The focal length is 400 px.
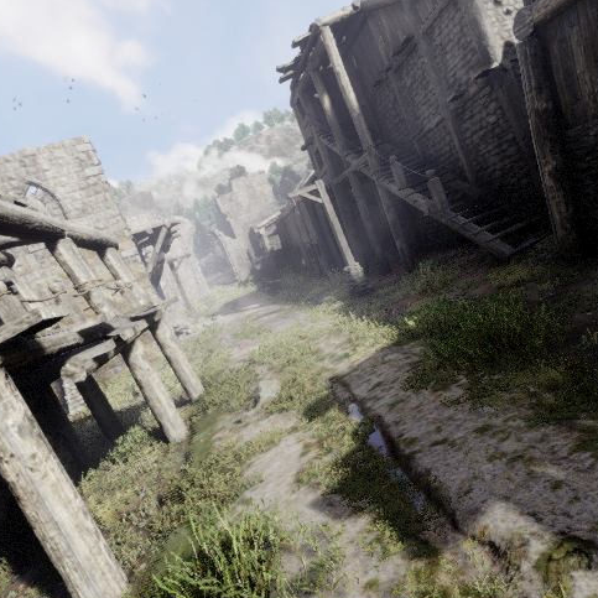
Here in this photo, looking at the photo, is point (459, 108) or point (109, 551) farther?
point (459, 108)

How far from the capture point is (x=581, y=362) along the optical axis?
4.51 m

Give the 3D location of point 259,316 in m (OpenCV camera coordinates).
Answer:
(-1.90, 0.80, 19.89)

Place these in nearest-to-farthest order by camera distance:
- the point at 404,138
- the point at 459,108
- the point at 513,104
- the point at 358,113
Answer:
the point at 513,104 < the point at 459,108 < the point at 358,113 < the point at 404,138

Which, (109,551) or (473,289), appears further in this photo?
(473,289)

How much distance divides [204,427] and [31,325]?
184 inches

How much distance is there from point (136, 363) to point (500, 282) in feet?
26.4

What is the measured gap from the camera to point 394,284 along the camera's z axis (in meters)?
15.1

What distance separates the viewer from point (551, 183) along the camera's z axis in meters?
7.85

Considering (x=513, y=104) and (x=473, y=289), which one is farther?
(x=513, y=104)

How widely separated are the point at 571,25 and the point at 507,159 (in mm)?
5532

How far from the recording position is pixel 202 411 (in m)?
8.99

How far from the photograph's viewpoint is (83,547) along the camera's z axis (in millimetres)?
4068

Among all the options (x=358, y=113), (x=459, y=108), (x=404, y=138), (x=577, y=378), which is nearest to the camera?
(x=577, y=378)

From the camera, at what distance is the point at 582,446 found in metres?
3.03

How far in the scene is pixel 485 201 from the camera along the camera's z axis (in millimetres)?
13082

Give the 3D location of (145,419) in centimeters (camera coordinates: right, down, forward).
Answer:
(-413, 322, 1126)

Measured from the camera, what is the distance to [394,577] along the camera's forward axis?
8.96ft

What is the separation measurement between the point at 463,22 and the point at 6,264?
14412 mm

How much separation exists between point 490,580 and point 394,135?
17.4 metres

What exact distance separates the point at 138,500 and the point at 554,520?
18.4ft

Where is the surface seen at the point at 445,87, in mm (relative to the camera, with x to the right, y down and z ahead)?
(5058, -7317, 12949)

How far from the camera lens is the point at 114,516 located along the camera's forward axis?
236 inches
